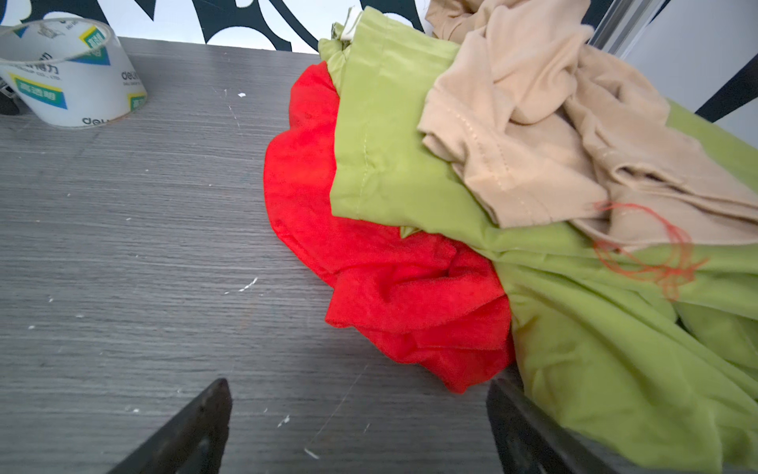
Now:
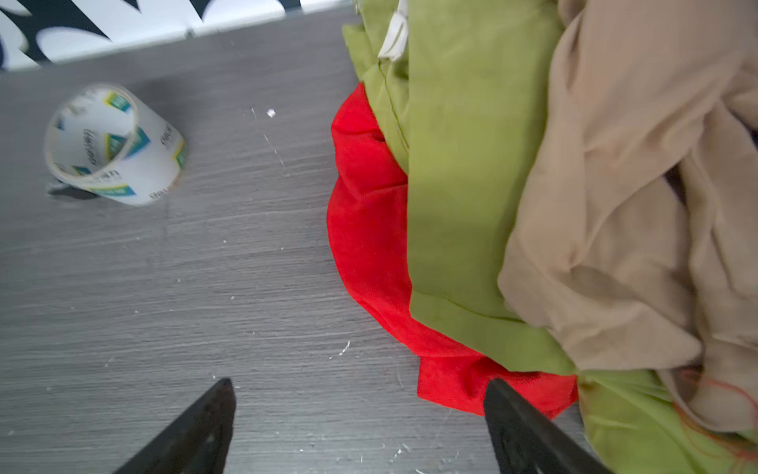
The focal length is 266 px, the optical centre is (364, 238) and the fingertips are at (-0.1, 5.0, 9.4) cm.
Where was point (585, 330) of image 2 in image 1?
[503, 183]
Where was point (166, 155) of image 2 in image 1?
[122, 88]
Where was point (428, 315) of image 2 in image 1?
[349, 191]
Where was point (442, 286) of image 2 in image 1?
[367, 152]
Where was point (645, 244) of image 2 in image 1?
[550, 139]
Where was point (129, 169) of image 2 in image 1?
[73, 75]
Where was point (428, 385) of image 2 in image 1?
[339, 303]
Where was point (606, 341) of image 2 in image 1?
[524, 192]
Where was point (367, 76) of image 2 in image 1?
[330, 58]
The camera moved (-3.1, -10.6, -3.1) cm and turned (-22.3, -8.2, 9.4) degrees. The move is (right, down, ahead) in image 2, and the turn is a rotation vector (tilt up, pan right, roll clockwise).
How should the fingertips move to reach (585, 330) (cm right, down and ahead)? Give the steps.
In image 1: (503, 183)
Lens distortion: small
With the camera's turn undone = (503, 183) rotated by (22.3, 8.2, -9.4) degrees = (569, 10)
Shift in y = 10 - 330 = -320 px
Pixels from centre = 10 - 238 = -228 px
Depth = (focal length * move down - pixels from centre * move ahead) / shift = (266 * (-10.6) - (-228) * (-3.1)) / (-320) = (-2819.6 - 706.8) / (-320) = -3526.4 / (-320) = 11.0 cm
Right of the camera ≈ 9.2 cm
Down from the camera ≈ 3.5 cm
From the fingertips = (right, down, depth) - fingertips = (9.2, 3.5, 11.0) - (-0.1, 5.0, 9.4) = (9.3, -1.5, 1.6) cm
Between the fingers? no
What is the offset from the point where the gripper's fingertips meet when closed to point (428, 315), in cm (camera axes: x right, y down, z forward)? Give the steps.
In image 1: (349, 191)
Lens distortion: small
With the camera's turn undone = (349, 191) rotated by (22.3, 8.2, -9.4) degrees = (370, 71)
Shift in y = 71 - 315 = -244 px
Pixels from centre = 71 - 238 = -167 px
Depth = (focal length * move down - pixels from centre * move ahead) / shift = (266 * (-10.6) - (-167) * (-3.1)) / (-244) = (-2819.6 - 517.7) / (-244) = -3337.3 / (-244) = 13.7 cm
Right of the camera ≈ 3.3 cm
Down from the camera ≈ 3.7 cm
From the fingertips = (right, down, depth) - fingertips = (3.3, 3.7, 13.7) - (-0.1, 5.0, 9.4) = (3.4, -1.3, 4.3) cm
Between the fingers? no
